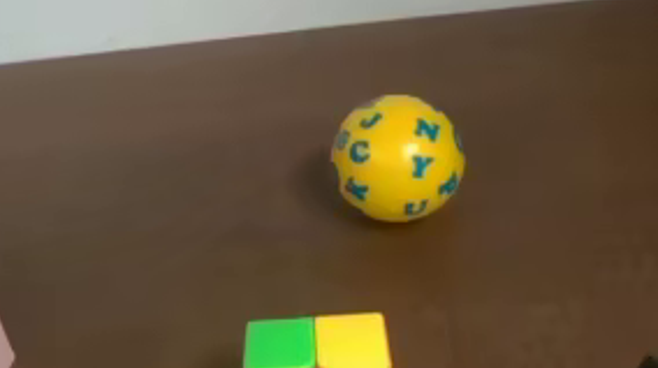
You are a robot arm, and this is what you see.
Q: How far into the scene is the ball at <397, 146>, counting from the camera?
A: 35.6 centimetres
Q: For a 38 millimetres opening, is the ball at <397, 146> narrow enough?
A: no
